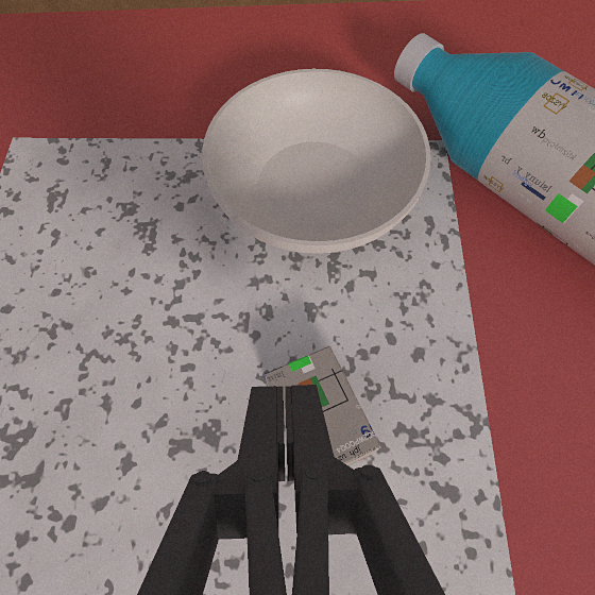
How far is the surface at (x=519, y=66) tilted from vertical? Around 86 degrees
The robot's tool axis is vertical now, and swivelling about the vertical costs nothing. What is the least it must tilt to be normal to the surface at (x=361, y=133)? Around 36 degrees
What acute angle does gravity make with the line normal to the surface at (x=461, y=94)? Around 55 degrees
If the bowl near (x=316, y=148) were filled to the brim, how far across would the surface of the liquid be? Around 12.0 centimeters
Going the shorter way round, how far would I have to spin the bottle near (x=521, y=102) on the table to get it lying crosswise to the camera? Around 47 degrees
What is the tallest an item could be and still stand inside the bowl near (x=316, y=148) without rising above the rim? Around 3.1 centimeters
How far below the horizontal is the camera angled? Around 65 degrees
